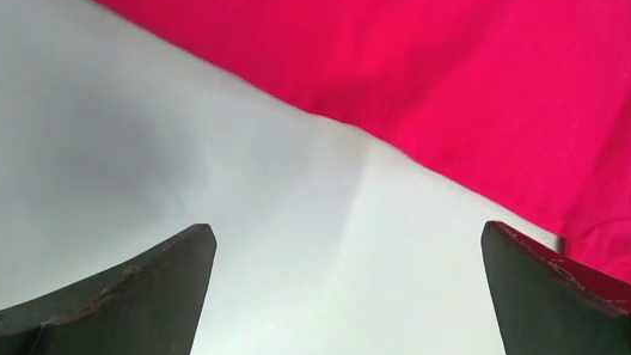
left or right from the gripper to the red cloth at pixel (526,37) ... right
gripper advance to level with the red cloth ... 13.6 centimetres
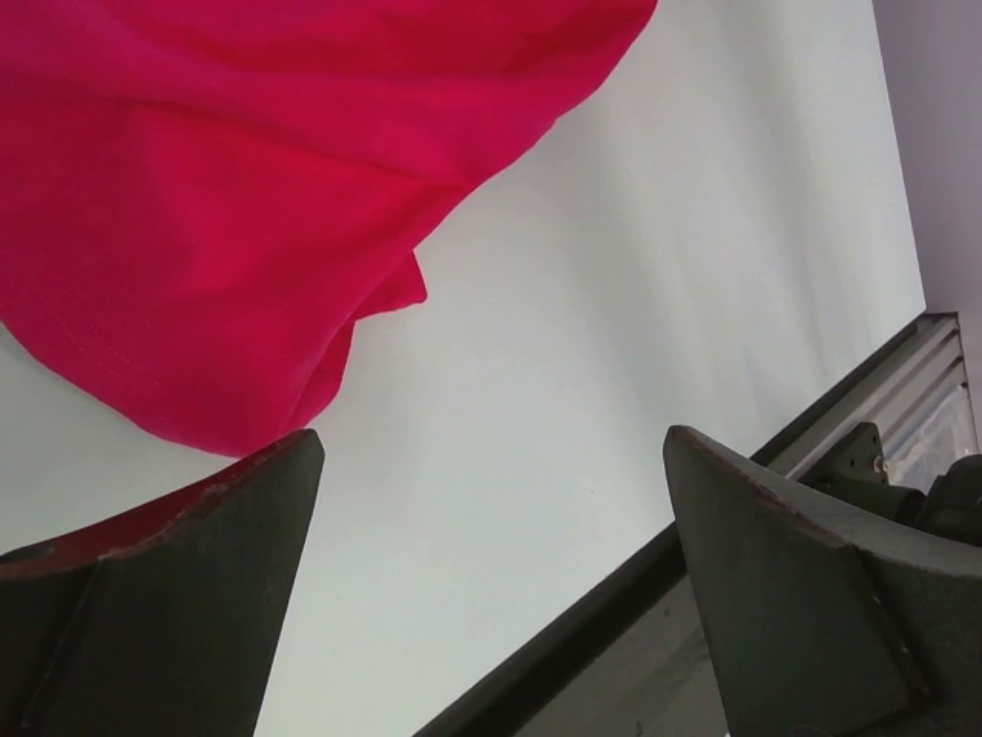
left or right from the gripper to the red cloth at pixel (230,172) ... left
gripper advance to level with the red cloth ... 11.6 centimetres
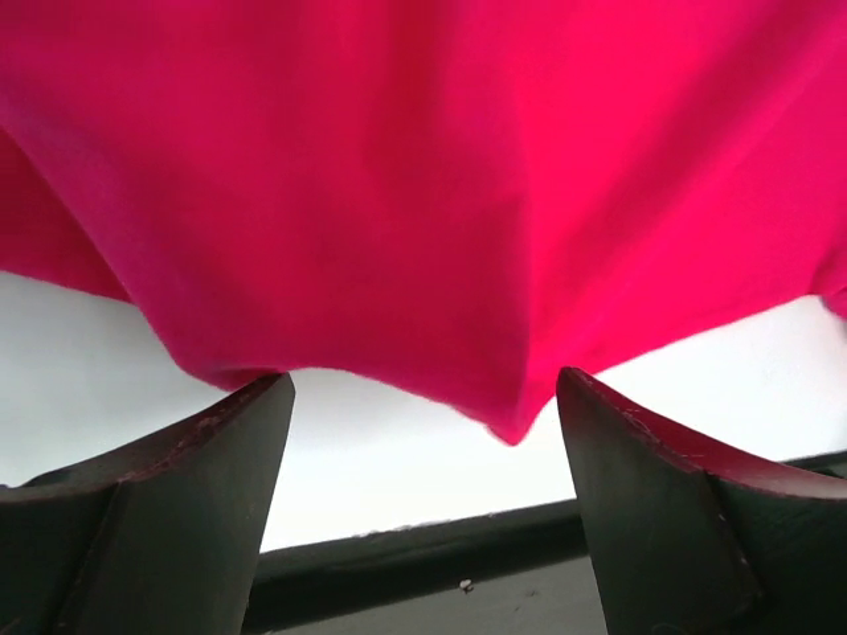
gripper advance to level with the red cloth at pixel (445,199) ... 4.1 centimetres
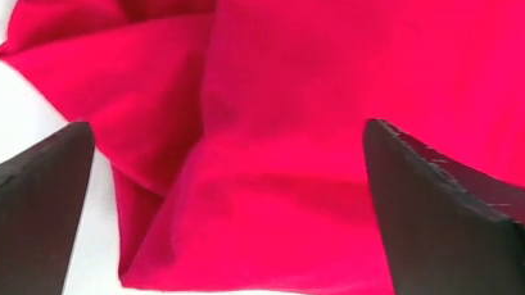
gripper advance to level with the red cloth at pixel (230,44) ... 5.3 centimetres
